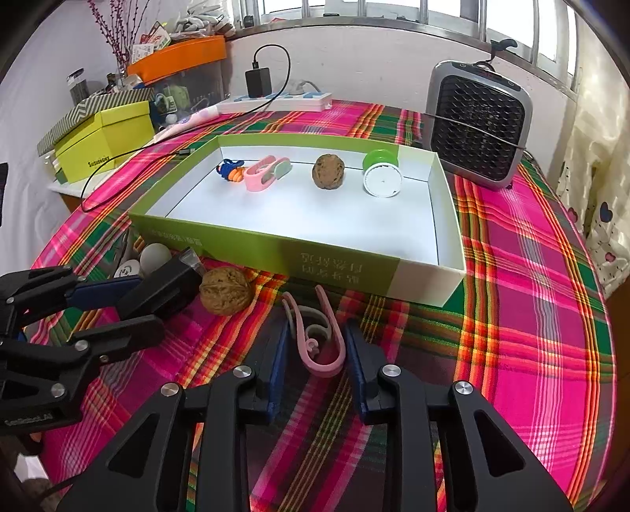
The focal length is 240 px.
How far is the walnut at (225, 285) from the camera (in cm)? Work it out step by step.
Real span ≈ 2.8 cm
Endpoints: (223, 266), (229, 316)
Span in pixels = √((229 - 223)² + (316 - 266)²) = 50 px
Distance = focal length × real span / span in pixels = 240 × 2.8 / 50 = 13.4 cm
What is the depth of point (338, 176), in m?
0.197
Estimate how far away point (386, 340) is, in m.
0.123
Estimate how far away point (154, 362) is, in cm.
11.6
